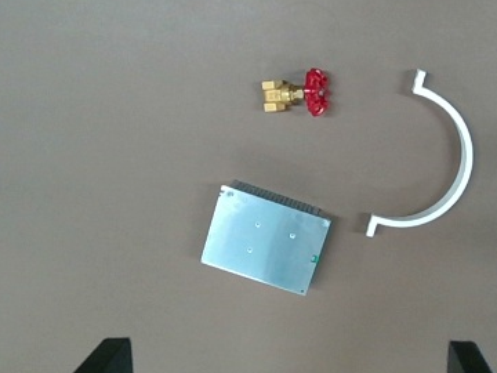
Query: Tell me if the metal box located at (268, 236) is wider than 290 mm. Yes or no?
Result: No.
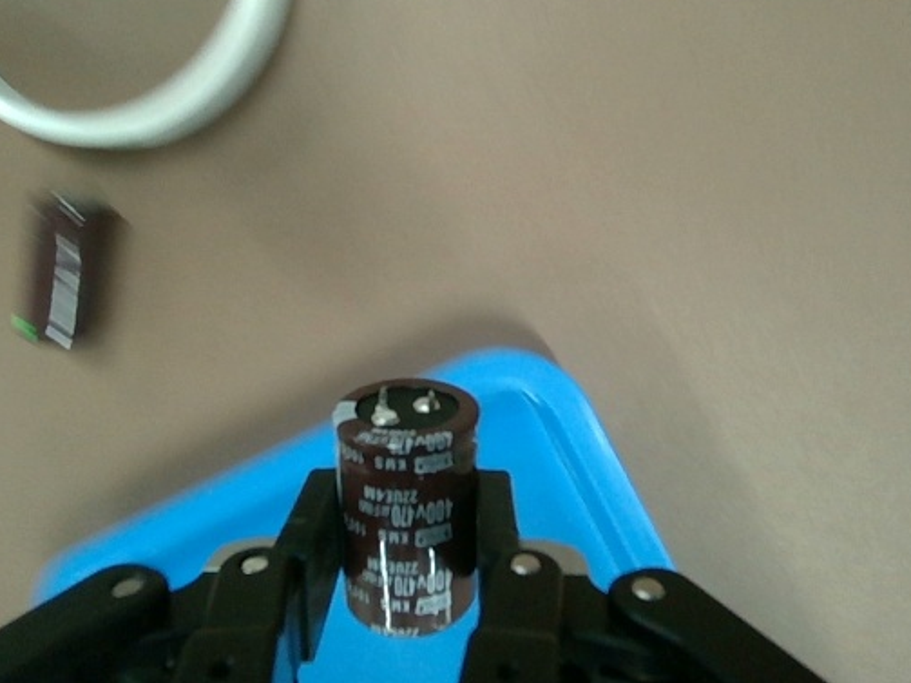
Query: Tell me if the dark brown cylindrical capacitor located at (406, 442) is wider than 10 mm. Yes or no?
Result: Yes.
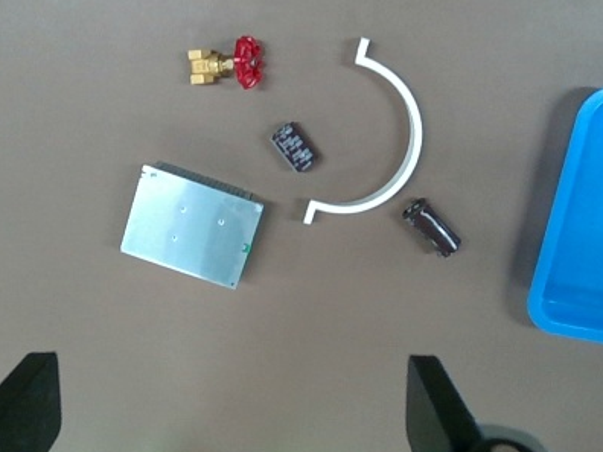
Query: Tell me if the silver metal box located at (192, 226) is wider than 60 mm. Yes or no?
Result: Yes.
